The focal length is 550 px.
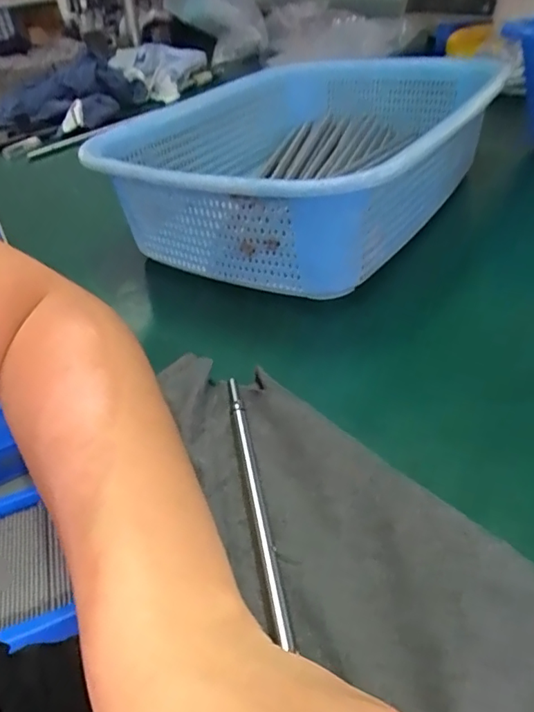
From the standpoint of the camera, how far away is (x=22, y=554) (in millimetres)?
979

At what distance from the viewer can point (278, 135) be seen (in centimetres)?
52.8

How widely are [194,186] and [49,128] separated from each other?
20.27 inches

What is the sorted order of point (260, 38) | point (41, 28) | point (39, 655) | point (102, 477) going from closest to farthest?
point (102, 477) < point (39, 655) < point (260, 38) < point (41, 28)

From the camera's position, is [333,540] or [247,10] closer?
[333,540]

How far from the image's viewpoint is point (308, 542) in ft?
0.716

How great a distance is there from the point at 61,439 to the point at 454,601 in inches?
5.92

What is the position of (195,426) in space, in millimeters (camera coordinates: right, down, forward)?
(-35, 35, 268)

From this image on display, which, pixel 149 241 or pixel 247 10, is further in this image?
pixel 247 10

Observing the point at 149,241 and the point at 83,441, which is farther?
the point at 149,241

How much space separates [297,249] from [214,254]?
0.063m

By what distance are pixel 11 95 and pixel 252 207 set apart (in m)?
0.636

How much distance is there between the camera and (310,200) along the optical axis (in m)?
0.293

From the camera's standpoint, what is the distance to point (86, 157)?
366 millimetres

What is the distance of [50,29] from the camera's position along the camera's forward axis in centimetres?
231.0

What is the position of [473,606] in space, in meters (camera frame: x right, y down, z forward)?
(0.068, 0.082, 0.180)

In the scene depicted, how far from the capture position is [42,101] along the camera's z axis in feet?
2.492

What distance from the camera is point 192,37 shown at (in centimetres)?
102.5

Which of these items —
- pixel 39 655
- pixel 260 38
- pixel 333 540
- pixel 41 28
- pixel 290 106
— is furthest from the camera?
pixel 41 28

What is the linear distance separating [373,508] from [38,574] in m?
0.926

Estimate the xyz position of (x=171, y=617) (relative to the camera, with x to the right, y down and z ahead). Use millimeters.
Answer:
(-28, 76, 159)

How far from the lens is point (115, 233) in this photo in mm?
667

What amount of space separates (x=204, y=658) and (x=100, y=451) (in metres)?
0.082
